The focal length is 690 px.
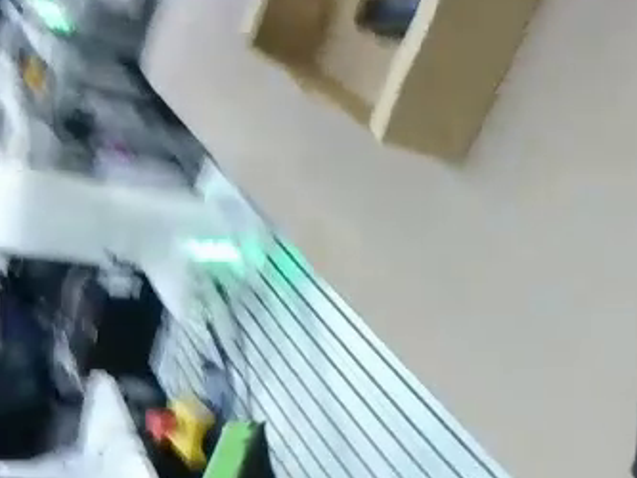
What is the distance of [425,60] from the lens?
0.43 metres

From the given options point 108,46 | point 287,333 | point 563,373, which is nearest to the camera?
point 563,373

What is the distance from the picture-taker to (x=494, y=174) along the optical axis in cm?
46.8

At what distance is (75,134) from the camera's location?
2.40m

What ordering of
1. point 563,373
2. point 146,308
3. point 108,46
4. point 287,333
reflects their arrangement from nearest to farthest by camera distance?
point 563,373 → point 287,333 → point 146,308 → point 108,46

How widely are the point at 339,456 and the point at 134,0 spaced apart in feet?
6.86

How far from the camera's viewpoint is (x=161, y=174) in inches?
100.34

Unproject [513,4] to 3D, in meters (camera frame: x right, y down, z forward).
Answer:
(0.130, -0.161, 0.440)

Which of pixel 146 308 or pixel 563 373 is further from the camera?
pixel 146 308

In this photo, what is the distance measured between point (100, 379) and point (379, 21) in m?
0.91

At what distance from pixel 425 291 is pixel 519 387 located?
111 millimetres

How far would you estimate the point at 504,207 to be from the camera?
0.46m

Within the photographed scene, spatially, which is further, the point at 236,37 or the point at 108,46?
the point at 108,46

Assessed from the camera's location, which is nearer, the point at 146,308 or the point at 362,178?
the point at 362,178

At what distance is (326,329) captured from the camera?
0.84 metres

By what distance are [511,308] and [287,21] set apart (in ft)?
1.14

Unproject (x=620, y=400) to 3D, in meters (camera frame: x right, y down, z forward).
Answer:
(0.175, 0.096, 0.371)

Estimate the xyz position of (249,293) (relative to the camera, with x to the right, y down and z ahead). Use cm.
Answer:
(-9.8, 7.7, 97.4)

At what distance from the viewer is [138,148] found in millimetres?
2524

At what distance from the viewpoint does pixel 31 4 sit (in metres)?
2.12

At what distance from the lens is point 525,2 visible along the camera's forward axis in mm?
443

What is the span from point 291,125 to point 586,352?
1.286ft

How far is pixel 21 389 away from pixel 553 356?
7.366 feet
